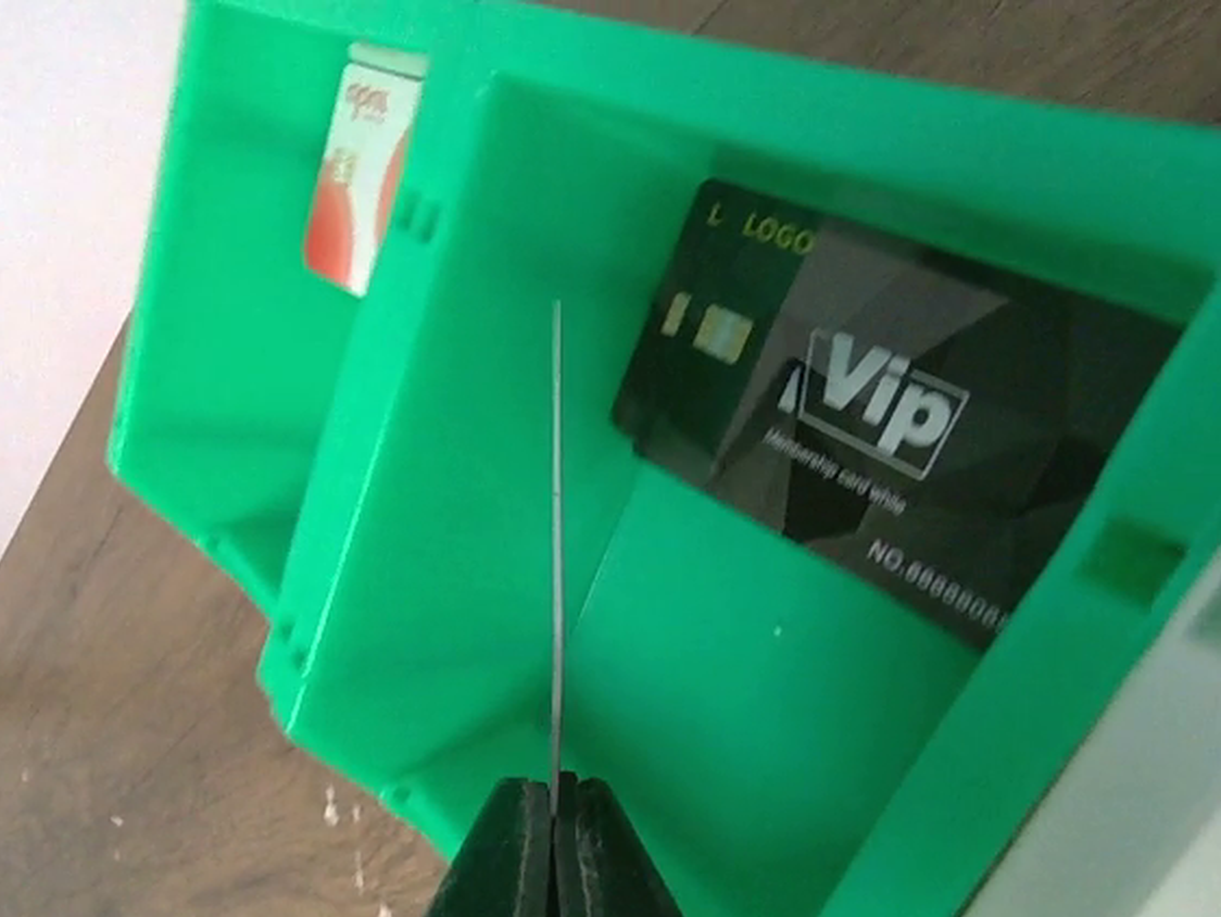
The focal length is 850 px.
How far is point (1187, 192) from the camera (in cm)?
7.1
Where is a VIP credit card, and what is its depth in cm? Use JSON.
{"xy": [913, 407], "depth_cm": 13.8}
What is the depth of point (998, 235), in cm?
10.0
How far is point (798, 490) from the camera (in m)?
0.154
